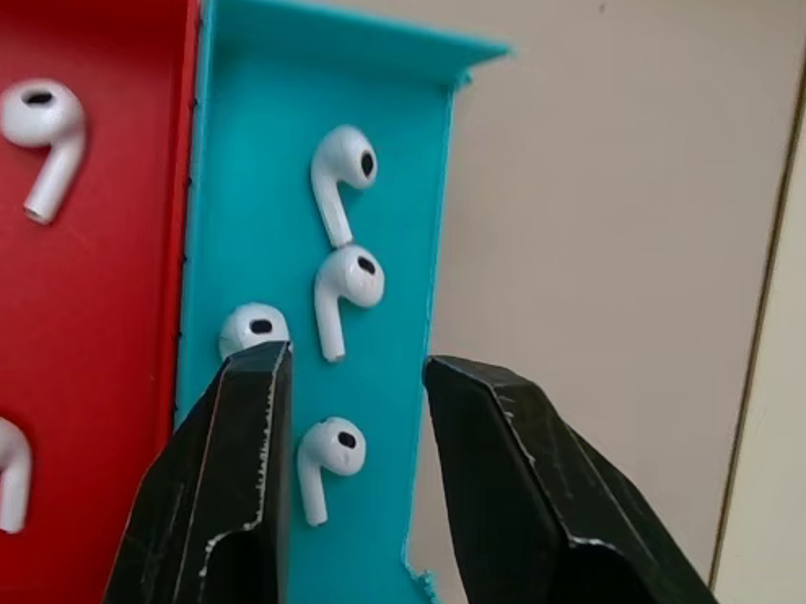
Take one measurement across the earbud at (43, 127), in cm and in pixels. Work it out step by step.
Physical size ≈ 2.5 cm
Endpoints: (29, 79), (64, 194)
Size in pixels = √((64 − 29)² + (194 − 79)²) = 120 px
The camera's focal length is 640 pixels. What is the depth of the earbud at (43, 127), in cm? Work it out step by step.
Distance = focal length × physical size ÷ size in pixels = 640 × 2.5 ÷ 120 = 13.3 cm
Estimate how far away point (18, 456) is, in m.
0.148
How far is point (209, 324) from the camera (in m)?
0.161
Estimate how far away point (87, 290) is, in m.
0.151
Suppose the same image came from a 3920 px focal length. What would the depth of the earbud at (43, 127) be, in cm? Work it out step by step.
Distance = focal length × physical size ÷ size in pixels = 3920 × 2.5 ÷ 120 = 81.7 cm
